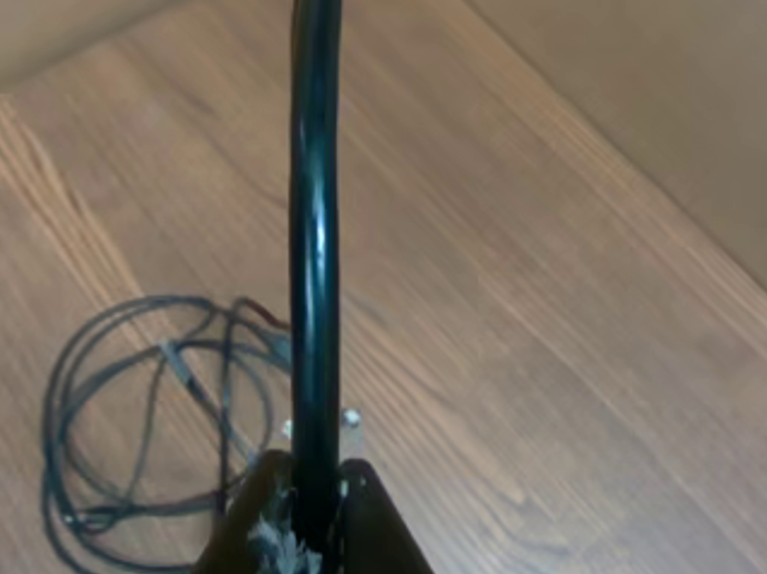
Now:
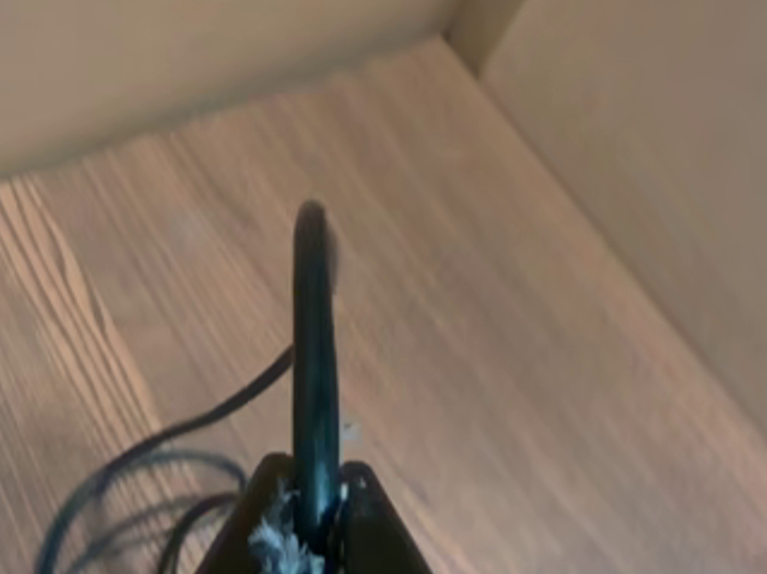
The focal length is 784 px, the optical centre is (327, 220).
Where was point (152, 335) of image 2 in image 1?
[124, 212]
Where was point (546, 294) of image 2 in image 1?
[488, 133]
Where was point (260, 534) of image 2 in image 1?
on the gripper
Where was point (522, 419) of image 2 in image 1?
[469, 245]
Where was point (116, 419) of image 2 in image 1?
[98, 283]
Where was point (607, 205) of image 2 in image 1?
[540, 43]
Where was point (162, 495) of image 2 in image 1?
[143, 340]
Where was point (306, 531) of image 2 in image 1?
on the gripper
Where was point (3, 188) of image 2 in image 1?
out of view
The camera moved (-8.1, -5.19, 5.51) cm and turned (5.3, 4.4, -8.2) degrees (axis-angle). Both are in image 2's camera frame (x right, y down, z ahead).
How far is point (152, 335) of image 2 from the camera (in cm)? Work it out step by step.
Same point in image 1: (124, 212)
Lens distortion: small
With the camera's turn undone = (124, 212) rotated by (-5.3, -4.4, 8.2) degrees = (56, 251)
Shift in x = 56 − 152 = -96 px
Pixels from centre = 56 − 327 = -271 px
Depth = (focal length × move right − pixels from centre × move ahead) ÷ shift = (784 × (-8.1) − (-271) × 5.51) ÷ (-96) = (-6350.4 − (-1493.21)) ÷ (-96) = -4857.19 ÷ (-96) = 50.6 cm
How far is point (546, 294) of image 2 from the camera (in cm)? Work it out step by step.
Same point in image 1: (488, 133)
Lens distortion: small
With the camera's turn undone = (488, 133) rotated by (-5.3, -4.4, 8.2) degrees = (431, 225)
Shift in x = 431 − 546 = -115 px
Pixels from centre = 431 − 327 = 104 px
Depth = (focal length × move right − pixels from centre × move ahead) ÷ shift = (784 × (-8.1) − 104 × 5.51) ÷ (-115) = (-6350.4 − 573.04) ÷ (-115) = -6923.44 ÷ (-115) = 60.2 cm
